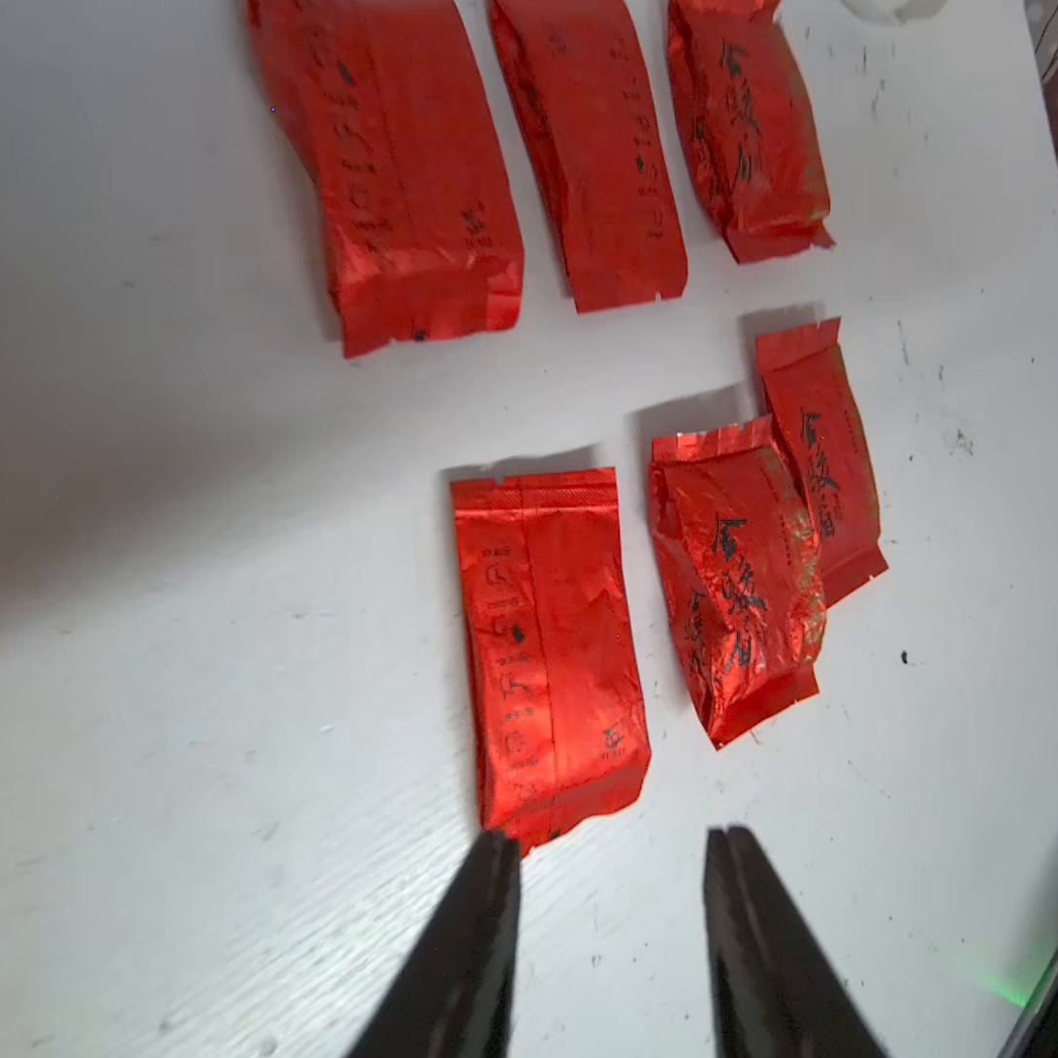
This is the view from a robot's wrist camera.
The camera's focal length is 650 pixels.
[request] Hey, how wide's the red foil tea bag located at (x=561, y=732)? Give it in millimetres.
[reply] 51 millimetres
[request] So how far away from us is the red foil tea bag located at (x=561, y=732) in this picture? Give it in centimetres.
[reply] 19.1 centimetres
